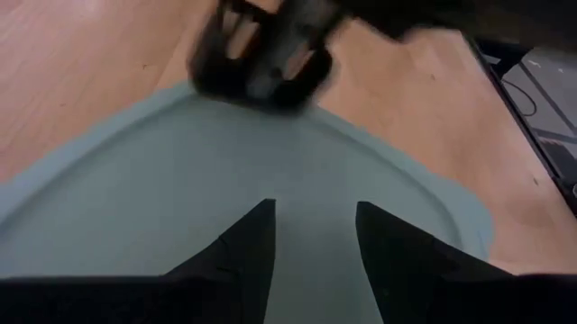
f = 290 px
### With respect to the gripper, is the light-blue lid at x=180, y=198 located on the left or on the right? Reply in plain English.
To center on the light-blue lid at x=180, y=198, the arm must translate left.

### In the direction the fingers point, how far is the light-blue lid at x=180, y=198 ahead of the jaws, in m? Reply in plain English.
Counting only the direction the gripper points, the light-blue lid at x=180, y=198 is ahead of the jaw tips by 0.013 m.

